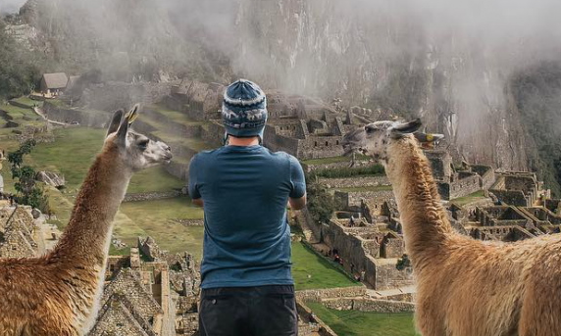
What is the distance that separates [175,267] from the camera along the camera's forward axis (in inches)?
994

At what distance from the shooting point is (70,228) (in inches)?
219

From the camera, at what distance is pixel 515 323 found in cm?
522

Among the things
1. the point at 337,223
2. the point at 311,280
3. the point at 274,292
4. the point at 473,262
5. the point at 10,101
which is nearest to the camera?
the point at 274,292

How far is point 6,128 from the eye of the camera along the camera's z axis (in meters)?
63.8

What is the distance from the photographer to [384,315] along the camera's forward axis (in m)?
32.6

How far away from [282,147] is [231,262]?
51.1 m

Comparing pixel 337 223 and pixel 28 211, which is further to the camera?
pixel 337 223

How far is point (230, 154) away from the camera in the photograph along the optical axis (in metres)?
4.84

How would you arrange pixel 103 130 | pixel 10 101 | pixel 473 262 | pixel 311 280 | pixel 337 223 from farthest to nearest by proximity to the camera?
pixel 10 101 > pixel 103 130 > pixel 337 223 > pixel 311 280 > pixel 473 262

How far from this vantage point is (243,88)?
16.4 feet

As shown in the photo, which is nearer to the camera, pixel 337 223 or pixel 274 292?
pixel 274 292

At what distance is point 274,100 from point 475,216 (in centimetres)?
2272

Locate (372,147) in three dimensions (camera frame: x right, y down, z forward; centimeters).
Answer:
(69, -15, 657)

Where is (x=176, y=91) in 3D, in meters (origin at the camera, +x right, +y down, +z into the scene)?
(-9.08, -6.64, 74.87)

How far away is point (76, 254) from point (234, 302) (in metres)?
1.34

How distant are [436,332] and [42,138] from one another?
56.7m

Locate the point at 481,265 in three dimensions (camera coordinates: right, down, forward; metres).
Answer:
(1.29, 0.63, 5.62)

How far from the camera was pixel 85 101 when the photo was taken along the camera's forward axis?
78.9m

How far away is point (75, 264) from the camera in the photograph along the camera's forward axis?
5.46 meters

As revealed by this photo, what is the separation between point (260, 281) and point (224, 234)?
338 millimetres

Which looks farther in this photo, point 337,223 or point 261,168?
point 337,223

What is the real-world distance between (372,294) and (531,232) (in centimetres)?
1340
